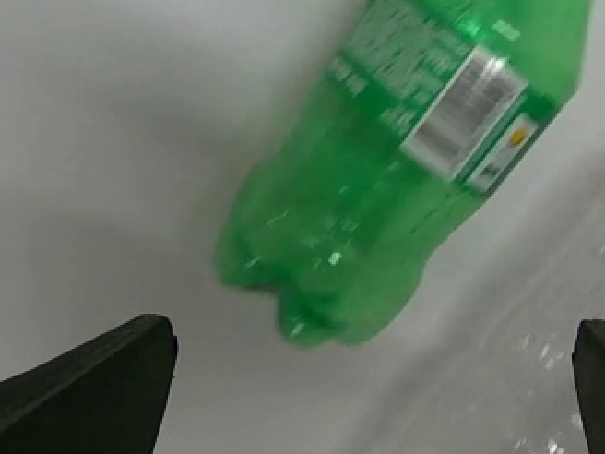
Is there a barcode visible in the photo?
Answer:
Yes, a barcode is visible.
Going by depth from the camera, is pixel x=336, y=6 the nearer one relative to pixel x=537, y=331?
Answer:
yes
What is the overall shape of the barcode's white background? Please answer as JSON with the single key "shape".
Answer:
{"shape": "rectangular"}
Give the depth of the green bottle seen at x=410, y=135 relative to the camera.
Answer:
The distance from the camera to the green bottle seen at x=410, y=135 is 18 centimeters.
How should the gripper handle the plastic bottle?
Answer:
It should grasp the bottle gently around its body so that the thin plastic is not crushed.
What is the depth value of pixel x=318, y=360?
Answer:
Relative to the camera, pixel x=318, y=360 sits at a depth of 27 centimeters.
